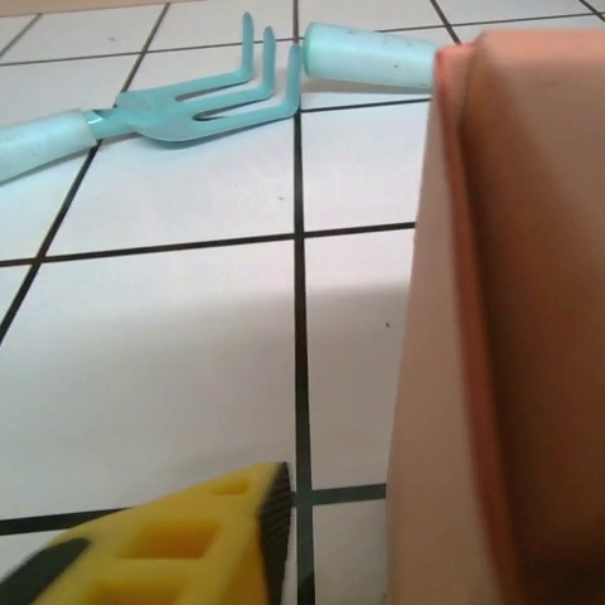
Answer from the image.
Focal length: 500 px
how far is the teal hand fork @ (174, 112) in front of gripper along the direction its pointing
7.7 in.
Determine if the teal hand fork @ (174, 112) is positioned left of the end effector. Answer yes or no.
Yes.
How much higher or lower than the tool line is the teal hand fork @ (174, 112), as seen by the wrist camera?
Up by 1.9 in.
